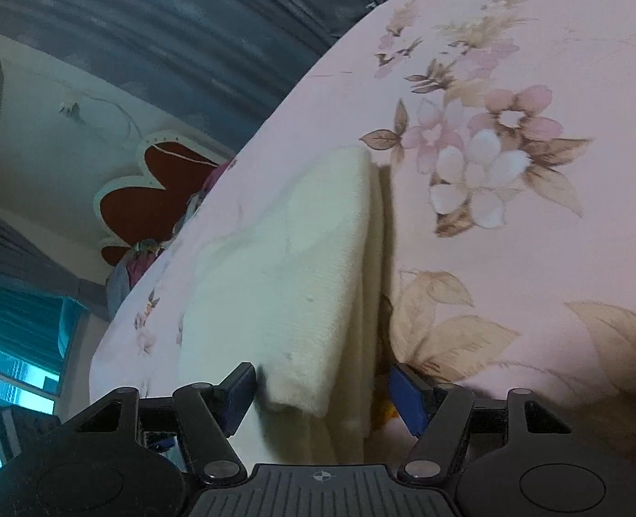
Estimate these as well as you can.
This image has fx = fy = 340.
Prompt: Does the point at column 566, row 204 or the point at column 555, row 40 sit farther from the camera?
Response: Of the point at column 566, row 204 and the point at column 555, row 40, the more remote from the camera is the point at column 555, row 40.

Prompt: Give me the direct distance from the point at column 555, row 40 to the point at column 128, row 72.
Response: The actual distance between the point at column 555, row 40 and the point at column 128, row 72 is close to 1.74 m.

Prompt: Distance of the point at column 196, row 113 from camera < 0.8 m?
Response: no

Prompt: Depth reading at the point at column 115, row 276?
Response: The distance between the lens and the point at column 115, row 276 is 2.11 m.

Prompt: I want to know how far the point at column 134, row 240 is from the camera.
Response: The distance from the camera to the point at column 134, row 240 is 2.24 m.

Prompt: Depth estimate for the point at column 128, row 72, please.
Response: The point at column 128, row 72 lies at roughly 1.30 m from the camera.

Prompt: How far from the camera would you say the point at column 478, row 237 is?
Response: Measured from the camera, the point at column 478, row 237 is 0.16 m away.

